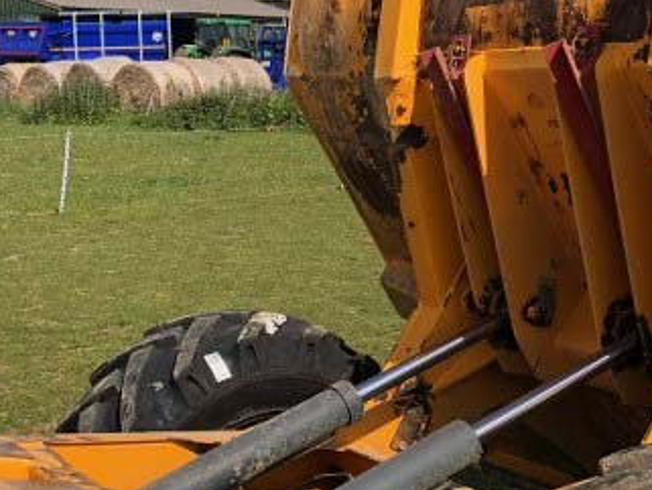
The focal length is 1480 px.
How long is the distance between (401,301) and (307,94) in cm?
81

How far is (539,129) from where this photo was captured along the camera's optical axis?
3.94m

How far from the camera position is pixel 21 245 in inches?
579

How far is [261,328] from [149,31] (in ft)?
157

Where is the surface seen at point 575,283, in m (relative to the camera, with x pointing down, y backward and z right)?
(0.11, -4.31, 0.73)

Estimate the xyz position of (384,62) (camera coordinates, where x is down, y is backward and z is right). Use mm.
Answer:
(-529, -4348, 173)

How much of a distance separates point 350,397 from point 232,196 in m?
15.1

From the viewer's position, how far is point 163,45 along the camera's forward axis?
51977 millimetres

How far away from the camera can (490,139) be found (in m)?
4.11

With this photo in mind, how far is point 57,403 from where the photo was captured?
26.8 ft

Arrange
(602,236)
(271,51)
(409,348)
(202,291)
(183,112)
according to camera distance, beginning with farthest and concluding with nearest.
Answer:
(271,51) → (183,112) → (202,291) → (409,348) → (602,236)

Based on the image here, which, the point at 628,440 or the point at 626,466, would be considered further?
the point at 628,440

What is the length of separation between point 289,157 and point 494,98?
20.9 m

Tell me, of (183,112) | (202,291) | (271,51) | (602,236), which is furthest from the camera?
(271,51)

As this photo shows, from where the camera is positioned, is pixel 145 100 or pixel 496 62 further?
pixel 145 100

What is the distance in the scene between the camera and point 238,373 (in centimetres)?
492

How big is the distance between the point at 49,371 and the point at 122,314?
1891mm

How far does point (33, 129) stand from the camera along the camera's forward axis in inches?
1261

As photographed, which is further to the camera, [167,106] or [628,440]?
[167,106]

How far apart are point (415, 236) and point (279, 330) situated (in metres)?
0.68

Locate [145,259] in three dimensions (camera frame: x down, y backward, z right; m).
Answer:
(0.14, -13.77, -1.64)

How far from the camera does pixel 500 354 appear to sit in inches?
181

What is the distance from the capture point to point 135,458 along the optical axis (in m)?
4.18
